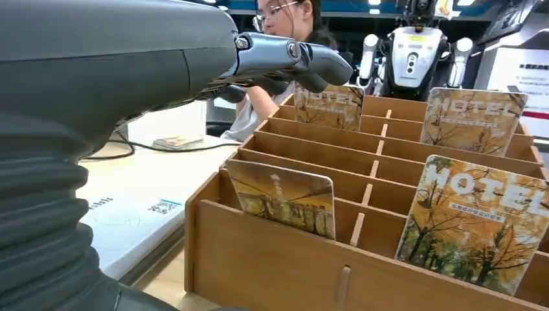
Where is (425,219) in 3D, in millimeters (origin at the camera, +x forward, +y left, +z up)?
(98, -53, -22)

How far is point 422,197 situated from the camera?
0.097 meters

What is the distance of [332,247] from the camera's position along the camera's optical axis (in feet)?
0.315

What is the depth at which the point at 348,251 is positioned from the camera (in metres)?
0.094

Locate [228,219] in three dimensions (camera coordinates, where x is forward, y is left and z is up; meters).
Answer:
(0.111, 0.018, -0.024)

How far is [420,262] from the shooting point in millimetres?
101

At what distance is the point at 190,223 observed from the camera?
4.62 inches

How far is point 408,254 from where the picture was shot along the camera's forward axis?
4.01 inches

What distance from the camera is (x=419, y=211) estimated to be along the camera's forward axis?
0.322 feet

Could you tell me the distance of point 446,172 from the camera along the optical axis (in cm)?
9.3
